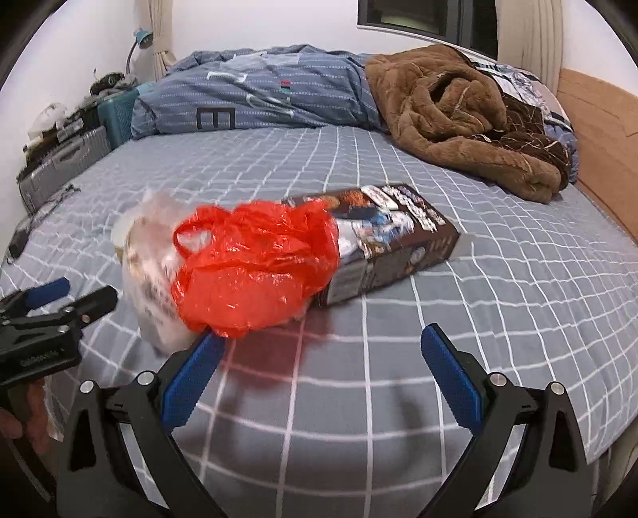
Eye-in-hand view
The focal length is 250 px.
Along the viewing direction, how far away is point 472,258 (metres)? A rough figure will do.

0.25

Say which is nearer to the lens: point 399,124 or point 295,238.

point 295,238

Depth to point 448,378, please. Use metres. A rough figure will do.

0.08

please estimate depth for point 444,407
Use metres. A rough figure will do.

0.13

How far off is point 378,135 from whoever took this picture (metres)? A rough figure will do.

0.67

